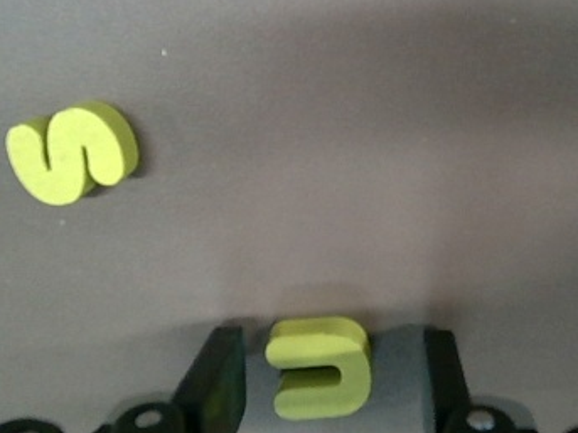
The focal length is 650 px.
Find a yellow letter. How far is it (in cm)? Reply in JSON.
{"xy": [78, 149], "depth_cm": 14.0}
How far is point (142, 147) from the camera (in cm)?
14.9
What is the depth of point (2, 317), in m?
0.16
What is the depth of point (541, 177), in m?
0.15
